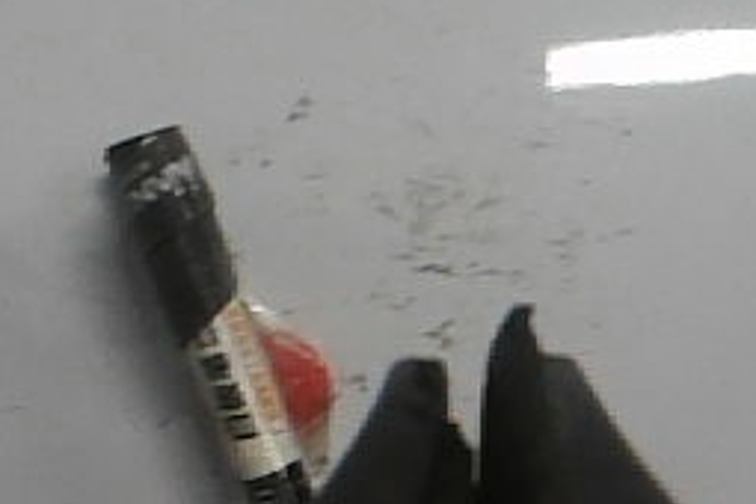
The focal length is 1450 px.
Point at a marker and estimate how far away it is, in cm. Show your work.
Pixel: (176, 232)
Edge pixels: (185, 346), (255, 321)
Apparent size = √((255 - 185)² + (346 - 321)²) = 74 px
Real size ≈ 1.6 cm
Distance from the camera = focal length × real size / apparent size = 1450 × 1.6 / 74 = 31.4 cm
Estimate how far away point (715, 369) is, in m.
0.363
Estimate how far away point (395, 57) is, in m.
0.355
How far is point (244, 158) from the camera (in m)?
0.353
